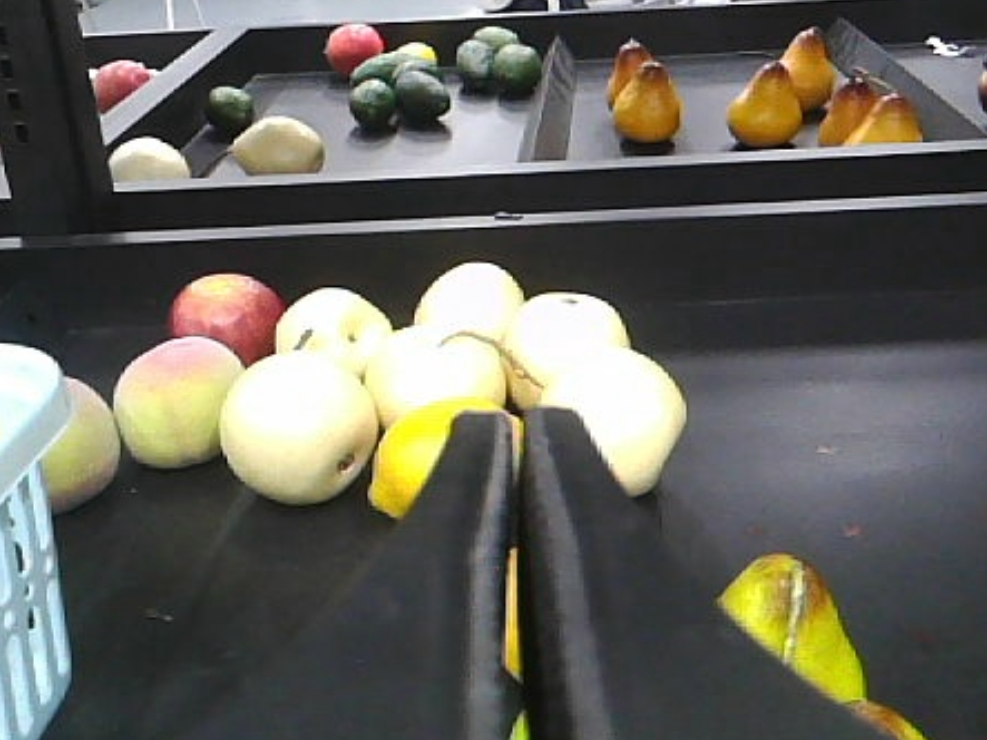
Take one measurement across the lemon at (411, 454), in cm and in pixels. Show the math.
Actual size ≈ 7.3 cm
Edges: (370, 499), (466, 396)
Size in the image = √((466 − 370)² + (499 − 396)²) = 141 px
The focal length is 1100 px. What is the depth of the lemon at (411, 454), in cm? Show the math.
Depth = focal length × actual size ÷ size in the image = 1100 × 7.3 ÷ 141 = 57.0 cm
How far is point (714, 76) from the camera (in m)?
1.452
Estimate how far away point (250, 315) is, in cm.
72.9
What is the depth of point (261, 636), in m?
0.521
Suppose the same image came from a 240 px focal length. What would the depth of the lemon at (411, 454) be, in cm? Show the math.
Depth = focal length × actual size ÷ size in the image = 240 × 7.3 ÷ 141 = 12.4 cm
